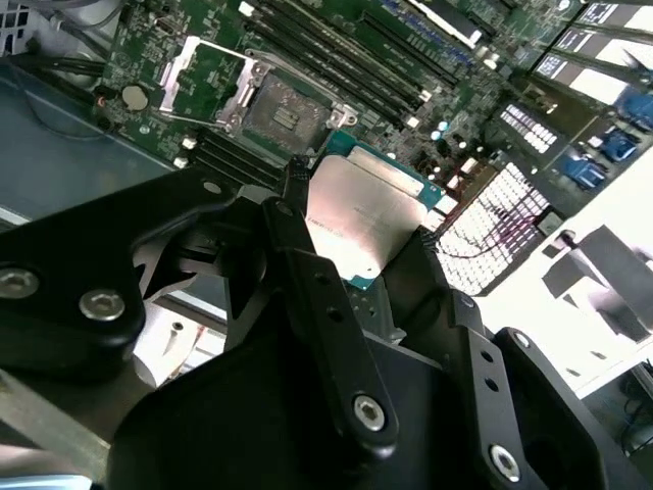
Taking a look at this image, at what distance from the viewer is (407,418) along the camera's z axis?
0.073 m

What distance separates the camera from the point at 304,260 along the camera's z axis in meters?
0.089

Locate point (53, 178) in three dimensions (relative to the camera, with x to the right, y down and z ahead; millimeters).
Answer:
(-181, -43, 268)

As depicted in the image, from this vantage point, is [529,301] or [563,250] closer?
[563,250]

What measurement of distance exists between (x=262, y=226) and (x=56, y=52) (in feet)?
1.126

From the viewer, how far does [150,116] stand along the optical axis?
0.342 meters

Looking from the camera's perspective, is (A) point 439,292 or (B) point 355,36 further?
(B) point 355,36

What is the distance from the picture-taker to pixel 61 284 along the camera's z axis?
0.202 feet

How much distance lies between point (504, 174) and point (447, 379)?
26.5cm

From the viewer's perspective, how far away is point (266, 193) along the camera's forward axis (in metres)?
0.124

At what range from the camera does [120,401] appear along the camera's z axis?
6.1cm

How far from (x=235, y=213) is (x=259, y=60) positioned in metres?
0.243

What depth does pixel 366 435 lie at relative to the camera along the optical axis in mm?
58

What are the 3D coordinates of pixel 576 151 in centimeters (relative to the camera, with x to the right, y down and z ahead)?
(14.6, -5.3, 23.3)

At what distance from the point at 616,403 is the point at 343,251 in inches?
92.29

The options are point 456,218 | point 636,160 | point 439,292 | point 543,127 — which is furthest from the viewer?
point 456,218

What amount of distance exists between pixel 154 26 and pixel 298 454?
0.338 metres

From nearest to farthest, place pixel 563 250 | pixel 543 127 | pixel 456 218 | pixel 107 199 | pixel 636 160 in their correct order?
pixel 107 199, pixel 636 160, pixel 563 250, pixel 543 127, pixel 456 218

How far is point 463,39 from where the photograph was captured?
0.784ft

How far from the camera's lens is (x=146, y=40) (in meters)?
0.310

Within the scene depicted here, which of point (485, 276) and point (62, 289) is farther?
point (485, 276)

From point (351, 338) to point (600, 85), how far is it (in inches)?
14.29

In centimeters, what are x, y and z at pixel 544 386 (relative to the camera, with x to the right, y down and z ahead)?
(5.2, 3.4, 9.5)
